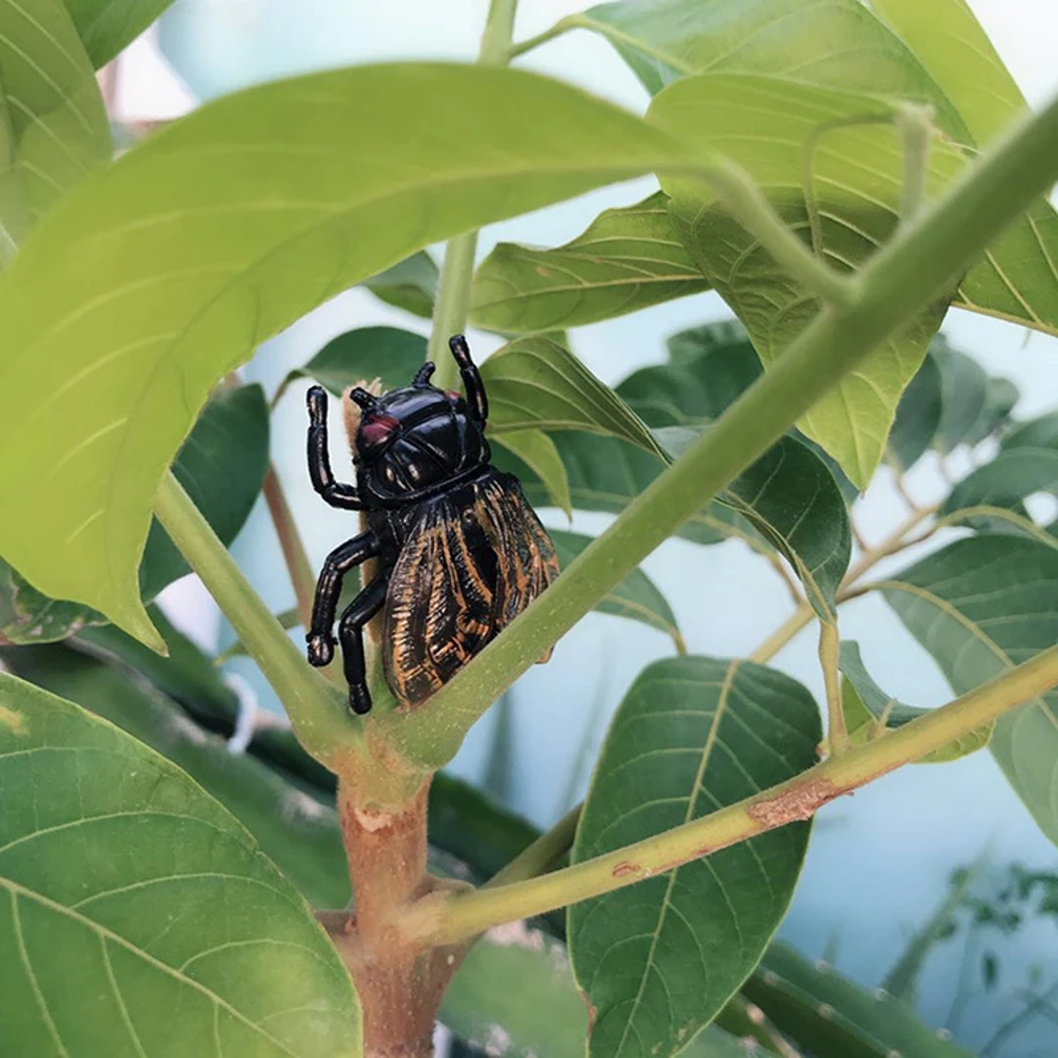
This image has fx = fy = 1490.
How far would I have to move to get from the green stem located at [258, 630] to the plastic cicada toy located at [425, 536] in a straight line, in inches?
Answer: ~1.2in
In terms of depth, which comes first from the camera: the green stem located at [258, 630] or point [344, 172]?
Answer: Point [344, 172]
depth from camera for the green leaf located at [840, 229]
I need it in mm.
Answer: ~238mm
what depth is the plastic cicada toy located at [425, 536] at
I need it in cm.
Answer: ~24.7cm
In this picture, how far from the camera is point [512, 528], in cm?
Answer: ~25.6cm
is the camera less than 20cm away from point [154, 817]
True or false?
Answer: False
